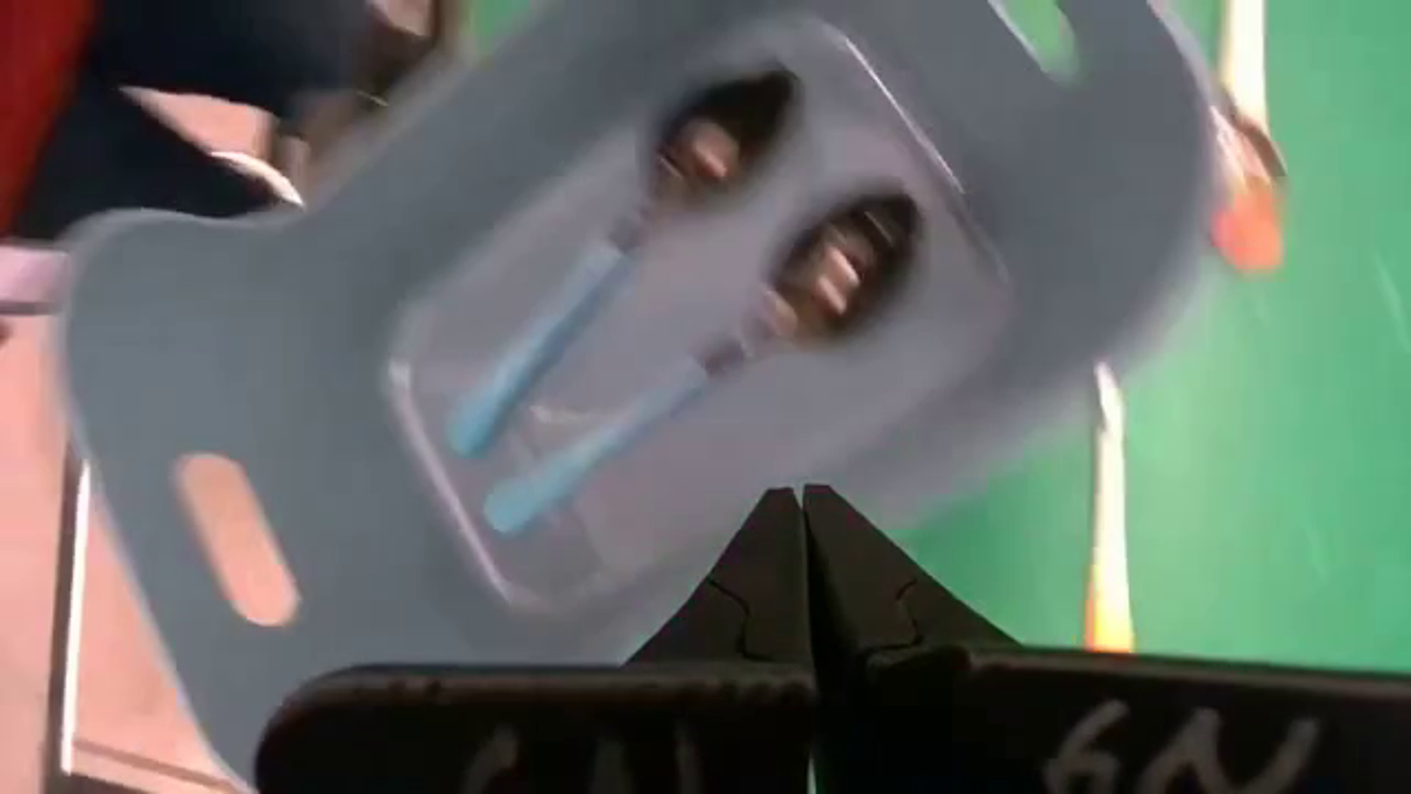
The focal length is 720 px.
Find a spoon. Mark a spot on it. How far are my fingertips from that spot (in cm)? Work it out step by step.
Where the fingertips would meet: at (780, 521), depth ≈ 10.9 cm
Spoon: at (722, 129), depth ≈ 26.6 cm
Ahead = object depth - fingertip depth = 26.6 - 10.9 = 15.7 cm
Right of the fingertips ≈ -0.6 cm
Down from the fingertips ≈ -11.9 cm
Straight-line distance = √(ahead² + right² + down²) = √(15.7² + (-0.6)² + (-11.9)²) = 19.7 cm
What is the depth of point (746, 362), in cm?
27.0
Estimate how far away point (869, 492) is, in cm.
25.4
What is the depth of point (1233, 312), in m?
0.223
